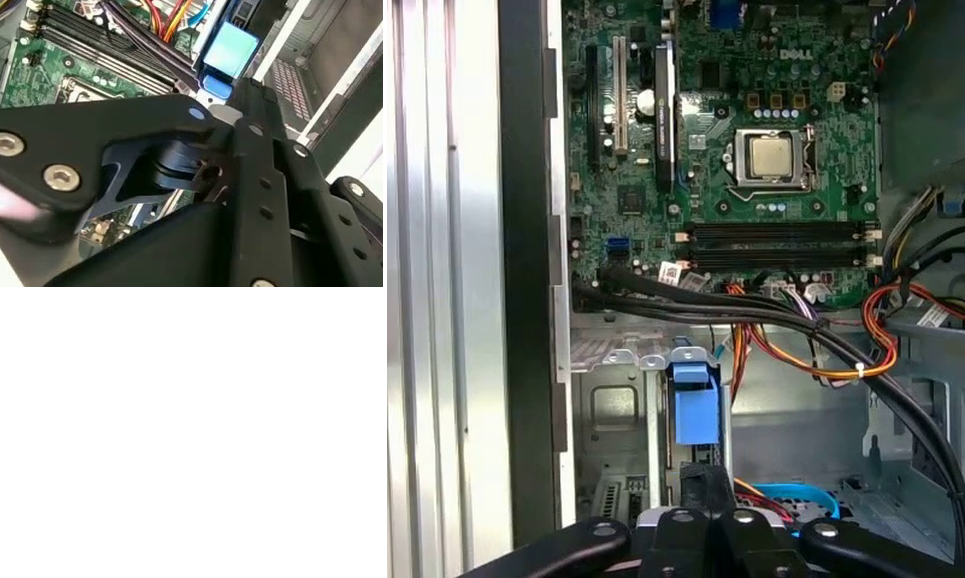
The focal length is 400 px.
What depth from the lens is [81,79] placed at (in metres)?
0.392

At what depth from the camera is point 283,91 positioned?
0.940 ft

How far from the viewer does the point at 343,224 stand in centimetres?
9.1

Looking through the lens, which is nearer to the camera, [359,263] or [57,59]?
[359,263]

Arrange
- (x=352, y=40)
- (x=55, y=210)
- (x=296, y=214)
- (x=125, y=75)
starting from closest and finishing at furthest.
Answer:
1. (x=55, y=210)
2. (x=296, y=214)
3. (x=352, y=40)
4. (x=125, y=75)

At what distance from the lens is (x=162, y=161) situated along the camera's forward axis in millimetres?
111

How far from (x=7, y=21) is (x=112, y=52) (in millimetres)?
107

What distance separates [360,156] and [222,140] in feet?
1.155

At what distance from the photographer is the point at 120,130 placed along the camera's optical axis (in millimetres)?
94

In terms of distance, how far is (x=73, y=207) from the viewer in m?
0.071

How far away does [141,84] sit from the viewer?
387 mm

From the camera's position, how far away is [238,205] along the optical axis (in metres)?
0.083

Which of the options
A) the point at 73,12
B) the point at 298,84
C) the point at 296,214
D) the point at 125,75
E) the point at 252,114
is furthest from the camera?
the point at 125,75

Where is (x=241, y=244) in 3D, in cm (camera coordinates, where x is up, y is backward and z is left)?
(-1.8, -7.3, -0.9)

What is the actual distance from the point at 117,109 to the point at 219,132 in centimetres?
3.2

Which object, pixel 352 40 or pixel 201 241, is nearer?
pixel 201 241

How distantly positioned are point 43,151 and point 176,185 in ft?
0.148

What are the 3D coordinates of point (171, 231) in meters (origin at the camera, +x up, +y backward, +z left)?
(-0.017, -0.080, 0.004)

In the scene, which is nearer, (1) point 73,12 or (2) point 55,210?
(2) point 55,210

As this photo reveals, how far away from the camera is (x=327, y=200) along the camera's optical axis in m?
0.098

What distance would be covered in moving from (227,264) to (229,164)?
3.7 cm

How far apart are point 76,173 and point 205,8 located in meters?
0.239

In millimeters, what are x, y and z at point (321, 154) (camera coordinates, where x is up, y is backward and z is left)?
(-7, -226, -75)
